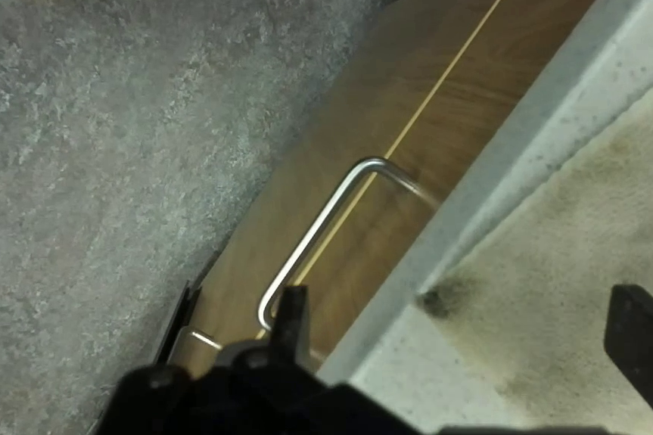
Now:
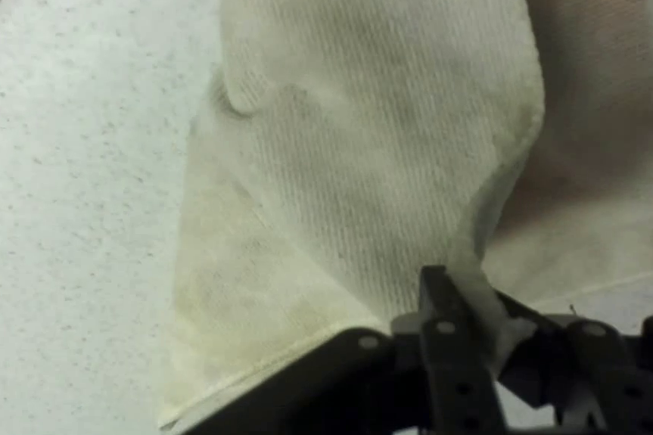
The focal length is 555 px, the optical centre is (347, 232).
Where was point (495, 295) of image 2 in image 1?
on the gripper
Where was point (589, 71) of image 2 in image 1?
out of view
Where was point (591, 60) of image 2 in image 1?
out of view
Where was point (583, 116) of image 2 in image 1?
out of view
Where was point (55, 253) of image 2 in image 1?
out of view
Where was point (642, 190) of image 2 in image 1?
out of view
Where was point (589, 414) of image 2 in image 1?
on the gripper
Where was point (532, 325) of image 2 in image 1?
on the gripper
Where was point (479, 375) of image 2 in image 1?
on the gripper
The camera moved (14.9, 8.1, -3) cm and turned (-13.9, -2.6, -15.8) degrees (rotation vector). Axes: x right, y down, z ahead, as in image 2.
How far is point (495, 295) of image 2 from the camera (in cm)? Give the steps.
Same point in image 1: it moves with the camera, so can't triangulate
Depth by eye ≈ 14.6 cm
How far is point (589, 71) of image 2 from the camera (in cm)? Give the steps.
Same point in image 1: out of view, so can't triangulate
Depth by eye ≈ 20.8 cm
